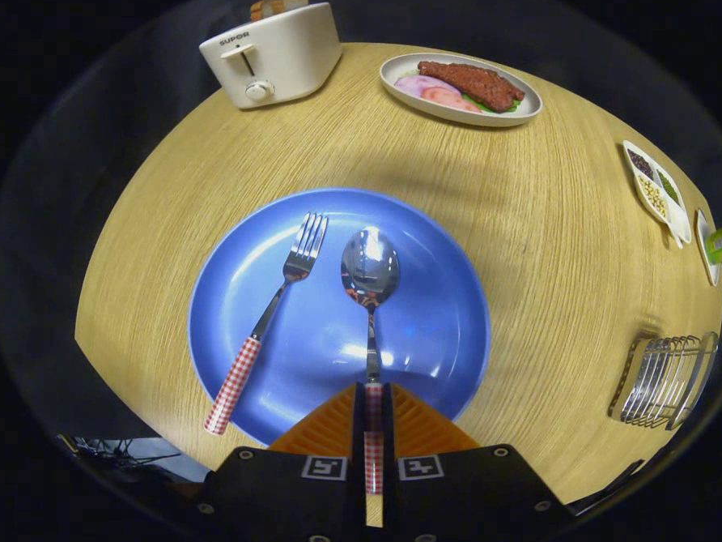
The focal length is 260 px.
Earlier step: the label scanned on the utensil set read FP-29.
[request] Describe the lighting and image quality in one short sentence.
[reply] The table is well lit and fairly sharp, with wide-angle distortion and dark edges around the view.
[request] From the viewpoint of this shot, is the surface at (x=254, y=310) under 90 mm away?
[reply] No.
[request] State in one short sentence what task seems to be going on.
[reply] The gripper seems to be picking up or placing a utensil at a blue plate on a table.
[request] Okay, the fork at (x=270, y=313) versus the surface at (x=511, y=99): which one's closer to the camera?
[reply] fork at (x=270, y=313)
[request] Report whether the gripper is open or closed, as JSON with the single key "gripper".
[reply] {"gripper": "closed"}
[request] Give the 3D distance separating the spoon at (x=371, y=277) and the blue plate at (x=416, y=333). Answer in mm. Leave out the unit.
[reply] 51
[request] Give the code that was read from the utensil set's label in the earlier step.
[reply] FP-29
